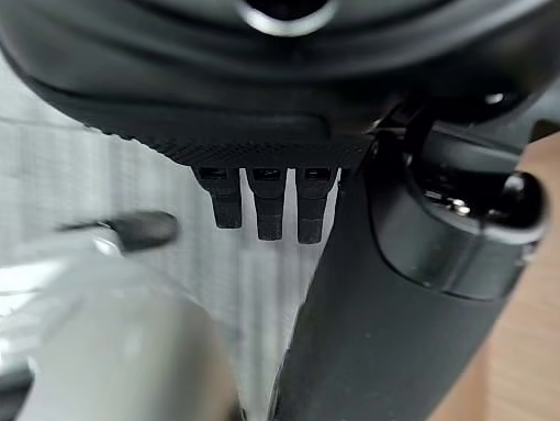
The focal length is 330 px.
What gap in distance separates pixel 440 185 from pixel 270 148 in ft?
0.16

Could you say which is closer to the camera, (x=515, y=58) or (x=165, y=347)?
(x=515, y=58)

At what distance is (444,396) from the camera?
0.07 metres

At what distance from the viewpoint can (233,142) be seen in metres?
0.07

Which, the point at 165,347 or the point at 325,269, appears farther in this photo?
the point at 165,347

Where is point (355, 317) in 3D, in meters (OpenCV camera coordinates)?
(0.014, 0.020, 0.062)

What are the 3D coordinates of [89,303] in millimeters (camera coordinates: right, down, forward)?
(-75, 37, 134)

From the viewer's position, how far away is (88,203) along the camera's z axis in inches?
22.04

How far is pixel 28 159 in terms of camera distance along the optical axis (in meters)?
0.54

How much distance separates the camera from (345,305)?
63 millimetres

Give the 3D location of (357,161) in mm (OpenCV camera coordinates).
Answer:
(20, -13, 86)

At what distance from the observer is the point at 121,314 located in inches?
4.94

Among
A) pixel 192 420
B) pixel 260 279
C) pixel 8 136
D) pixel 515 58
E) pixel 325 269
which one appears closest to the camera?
pixel 515 58

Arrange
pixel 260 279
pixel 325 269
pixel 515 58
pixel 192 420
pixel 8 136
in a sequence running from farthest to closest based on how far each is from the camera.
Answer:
1. pixel 260 279
2. pixel 8 136
3. pixel 192 420
4. pixel 325 269
5. pixel 515 58

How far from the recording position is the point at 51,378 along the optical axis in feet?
0.34

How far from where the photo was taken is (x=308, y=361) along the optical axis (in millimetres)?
73

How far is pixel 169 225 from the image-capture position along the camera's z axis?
58.1 cm

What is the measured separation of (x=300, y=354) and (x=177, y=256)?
0.56 meters

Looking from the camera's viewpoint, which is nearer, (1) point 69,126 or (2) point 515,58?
(2) point 515,58

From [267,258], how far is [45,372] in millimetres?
563

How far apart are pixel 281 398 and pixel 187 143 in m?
0.07

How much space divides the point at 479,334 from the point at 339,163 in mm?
51

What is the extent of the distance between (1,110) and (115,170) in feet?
0.56
